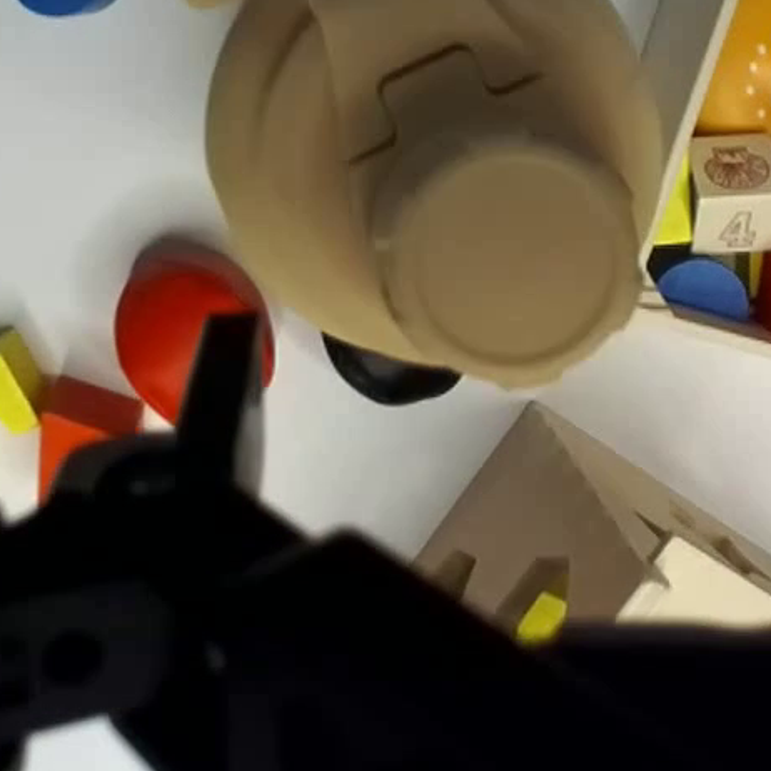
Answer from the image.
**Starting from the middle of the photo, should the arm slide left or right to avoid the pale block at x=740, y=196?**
left

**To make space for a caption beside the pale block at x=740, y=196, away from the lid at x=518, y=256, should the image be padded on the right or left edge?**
right

